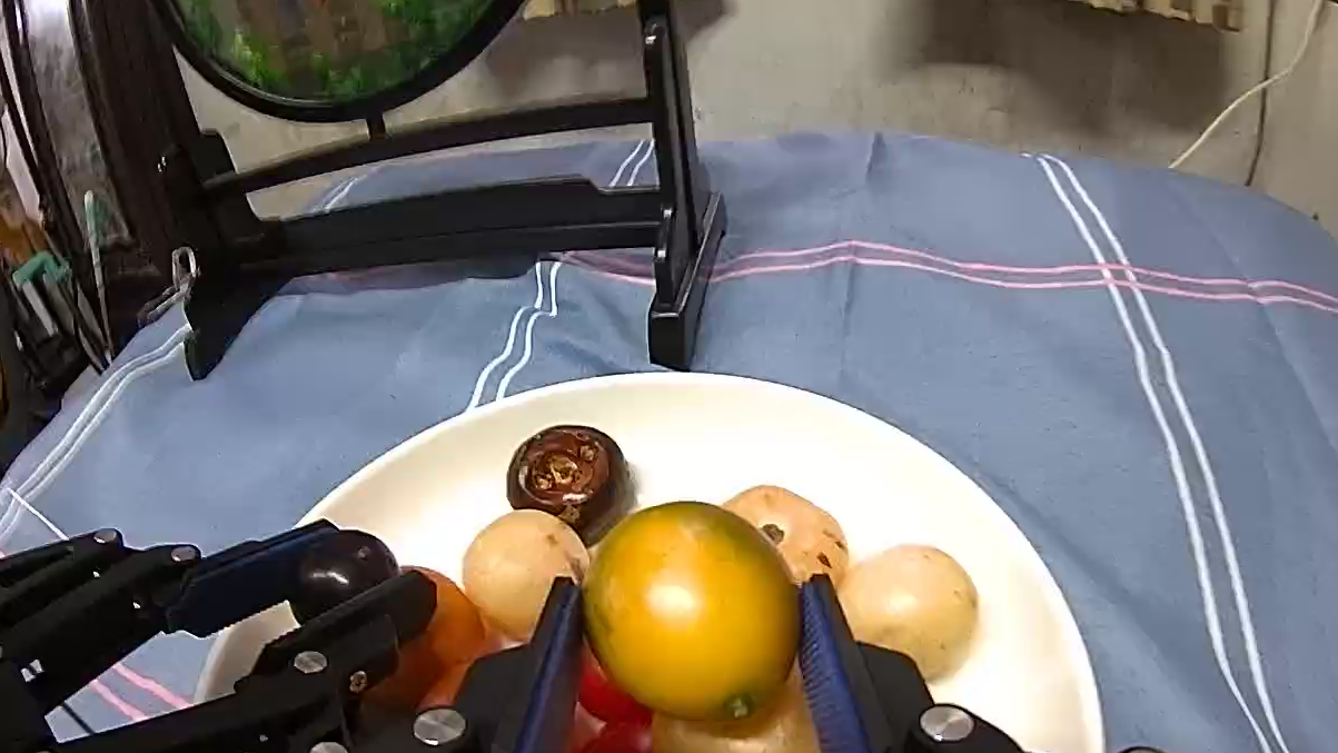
0.6 inches wide hole, the yellow-green round fruit at (690, 602) pass or not
a) Yes
b) No
Answer: b)
How far off is the white oval plate at (702, 436) from the yellow-green round fruit at (690, 602)?
a) 3 inches
b) 5 inches
c) 8 inches
d) 4 inches
Answer: b)
Of the two, the pale round fruit at (912, 597) and the white oval plate, which is closest to the camera?
a) the white oval plate
b) the pale round fruit
Answer: b)
Determine whether the tan round fruit at (806, 537) or the yellow-green round fruit at (690, 602) is closer to the camera.
a) the tan round fruit
b) the yellow-green round fruit
Answer: b)
